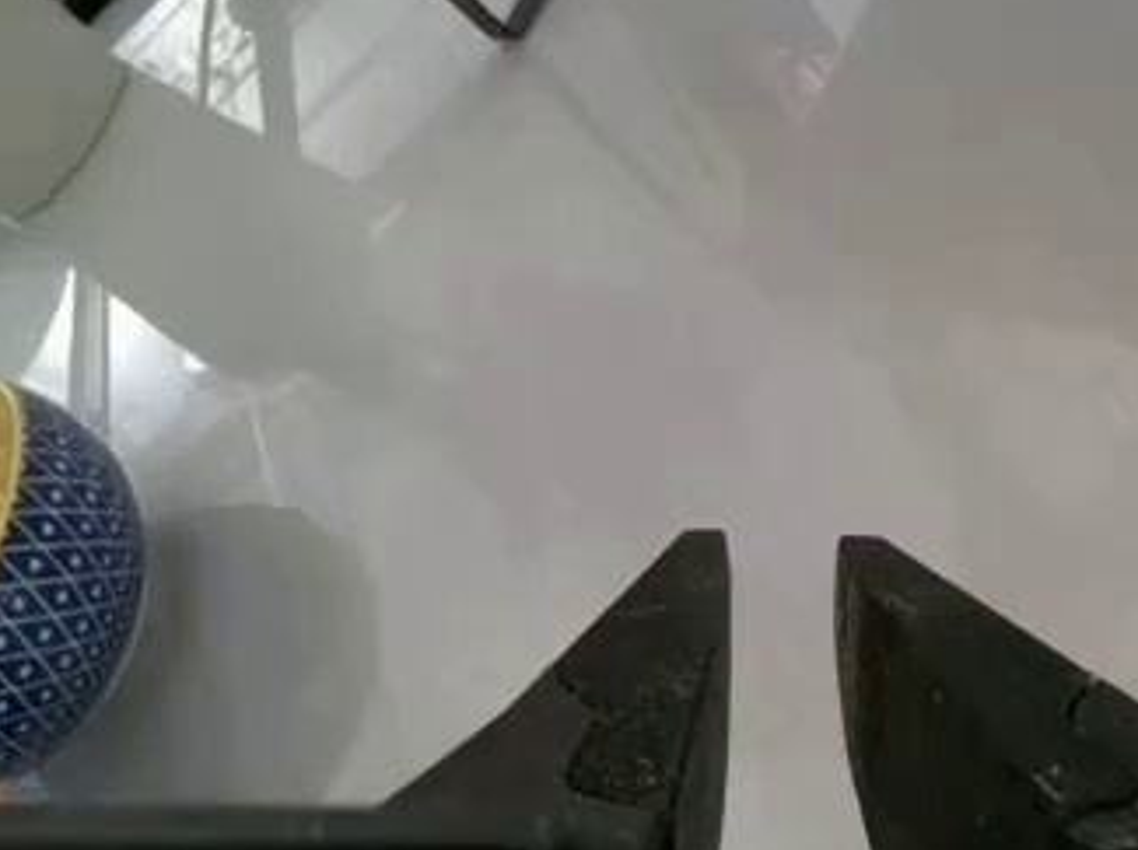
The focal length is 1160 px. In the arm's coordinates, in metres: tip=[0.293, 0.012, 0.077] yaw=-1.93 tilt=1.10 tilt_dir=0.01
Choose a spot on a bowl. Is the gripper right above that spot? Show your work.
Bowl: at (8, 620)
Going straight down, the gripper lands at: (1095, 794)
Offset right in the image ≈ -0.218 m
Offset up in the image ≈ 0.060 m
Image right, in the arm's axes = (cos(yaw), sin(yaw)) = (cos(-1.93), sin(-1.93)) = (-0.352, -0.936)
Image up, in the arm's axes = (-sin(yaw), cos(yaw)) = (0.936, -0.352)
Move = offset right × image right + offset up × image up = -0.218 × (-0.352, -0.936) + 0.060 × (0.936, -0.352) = (0.133, 0.183) m
New position = tip + move = (0.293, 0.012) + (0.133, 0.183) = (0.426, 0.195) m
Length of the move = √(0.133² + 0.183²) = 0.226 m
Lined up (within 0.02 m)? 0.226 ≥ 0.02, so no
